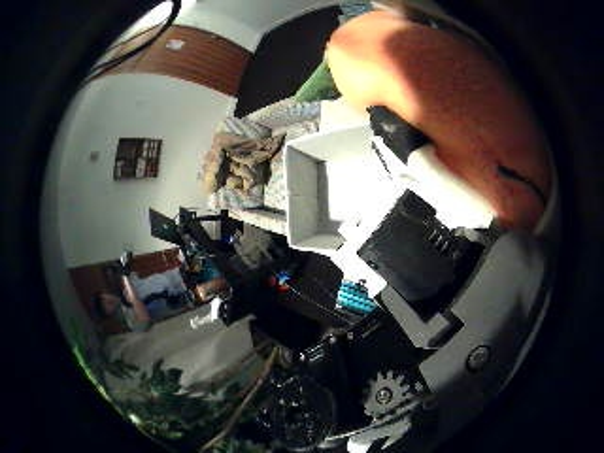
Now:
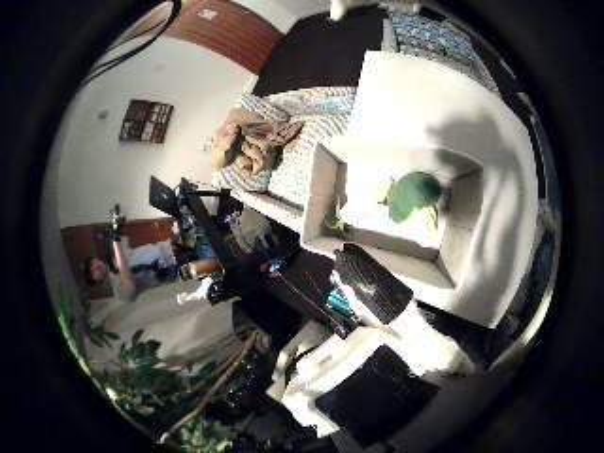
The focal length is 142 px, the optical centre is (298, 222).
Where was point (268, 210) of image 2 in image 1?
[267, 223]
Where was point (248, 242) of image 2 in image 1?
[253, 259]
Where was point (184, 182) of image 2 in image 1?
[182, 211]
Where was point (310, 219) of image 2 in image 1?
[295, 219]
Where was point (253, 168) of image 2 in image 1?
[244, 186]
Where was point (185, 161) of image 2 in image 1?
[181, 191]
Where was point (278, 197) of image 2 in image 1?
[275, 210]
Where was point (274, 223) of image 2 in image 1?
[276, 236]
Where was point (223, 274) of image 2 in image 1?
[231, 292]
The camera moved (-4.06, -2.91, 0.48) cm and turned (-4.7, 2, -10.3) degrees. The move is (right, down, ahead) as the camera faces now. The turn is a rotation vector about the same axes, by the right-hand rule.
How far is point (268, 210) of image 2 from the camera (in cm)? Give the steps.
In image 1: (267, 223)
Lens distortion: small
Without the rotation = (267, 223) rotated by (4.7, -2, 10.3) degrees = (263, 205)
Disparity in x = 263 − 268 = -5 px, too small to triangulate
Estimated depth ≈ 83.6 cm
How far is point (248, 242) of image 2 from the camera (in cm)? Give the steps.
In image 1: (253, 259)
Lens distortion: small
Without the rotation = (253, 259) rotated by (4.7, -2, 10.3) degrees = (243, 238)
Disparity in x = 243 − 248 = -5 px, too small to triangulate
Estimated depth ≈ 120.4 cm
